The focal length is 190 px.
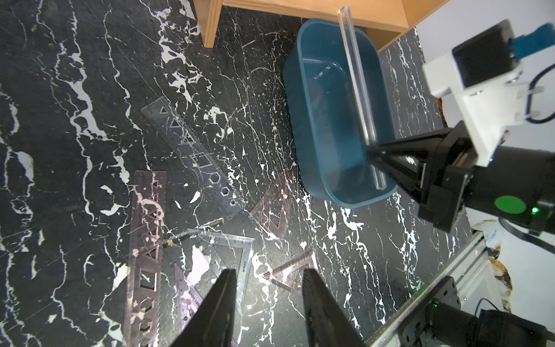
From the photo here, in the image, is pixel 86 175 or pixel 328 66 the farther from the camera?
pixel 328 66

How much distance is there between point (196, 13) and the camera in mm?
254

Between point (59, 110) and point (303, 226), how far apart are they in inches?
12.14

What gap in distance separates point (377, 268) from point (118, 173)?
41.1 cm

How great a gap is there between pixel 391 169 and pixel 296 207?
0.14 metres

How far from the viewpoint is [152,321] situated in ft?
0.66

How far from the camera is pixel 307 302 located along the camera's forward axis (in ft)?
0.28

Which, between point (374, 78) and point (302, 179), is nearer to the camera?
point (302, 179)

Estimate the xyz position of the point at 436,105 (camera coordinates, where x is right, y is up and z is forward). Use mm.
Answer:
(436, 157, 508)

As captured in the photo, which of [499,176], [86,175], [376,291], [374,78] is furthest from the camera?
[376,291]

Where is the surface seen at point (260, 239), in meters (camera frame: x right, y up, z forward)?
(-0.015, -0.088, 0.261)

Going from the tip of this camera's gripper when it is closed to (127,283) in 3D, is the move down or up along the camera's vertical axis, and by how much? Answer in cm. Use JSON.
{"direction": "down", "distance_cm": 5.8}

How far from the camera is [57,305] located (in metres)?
0.17

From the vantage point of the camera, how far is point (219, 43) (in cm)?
26.9

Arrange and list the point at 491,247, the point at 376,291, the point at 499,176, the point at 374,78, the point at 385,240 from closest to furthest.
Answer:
the point at 499,176 → the point at 374,78 → the point at 376,291 → the point at 385,240 → the point at 491,247

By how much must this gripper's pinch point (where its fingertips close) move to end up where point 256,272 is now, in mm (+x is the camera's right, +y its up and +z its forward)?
(-20, -75, 158)

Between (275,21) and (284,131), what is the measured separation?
171 mm

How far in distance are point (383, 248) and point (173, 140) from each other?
1.276 ft

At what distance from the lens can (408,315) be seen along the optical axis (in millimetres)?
361

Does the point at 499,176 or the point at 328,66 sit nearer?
the point at 499,176

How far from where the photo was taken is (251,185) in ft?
0.87

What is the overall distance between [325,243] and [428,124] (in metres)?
0.41

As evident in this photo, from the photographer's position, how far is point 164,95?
0.23 metres

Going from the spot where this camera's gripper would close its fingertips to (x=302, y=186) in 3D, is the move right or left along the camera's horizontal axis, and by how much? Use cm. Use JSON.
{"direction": "right", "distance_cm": 4.8}

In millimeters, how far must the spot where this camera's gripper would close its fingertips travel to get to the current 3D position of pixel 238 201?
164

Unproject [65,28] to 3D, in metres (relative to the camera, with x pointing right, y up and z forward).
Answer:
(-0.212, 0.136, 0.199)

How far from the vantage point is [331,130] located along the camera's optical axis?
13.07 inches
